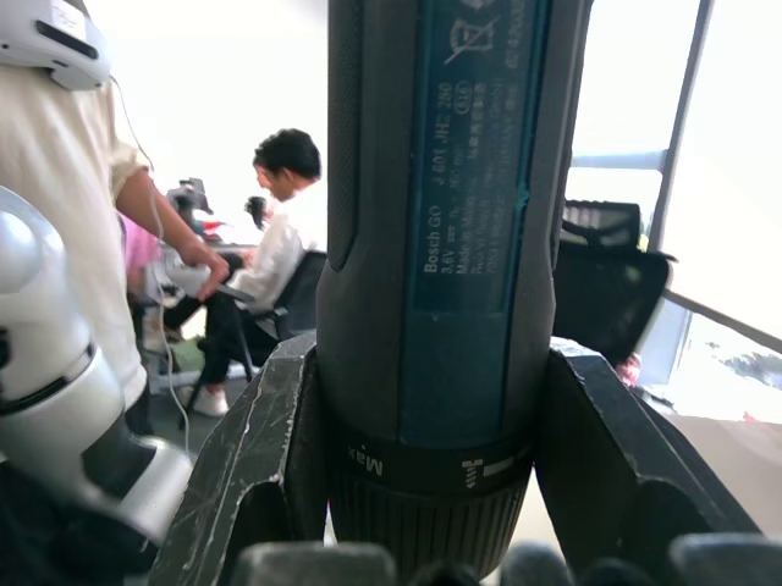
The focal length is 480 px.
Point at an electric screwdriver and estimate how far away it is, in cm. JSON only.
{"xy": [455, 92], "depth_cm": 5.8}
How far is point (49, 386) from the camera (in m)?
0.241
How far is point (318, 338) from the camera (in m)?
0.078
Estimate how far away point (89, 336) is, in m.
0.265
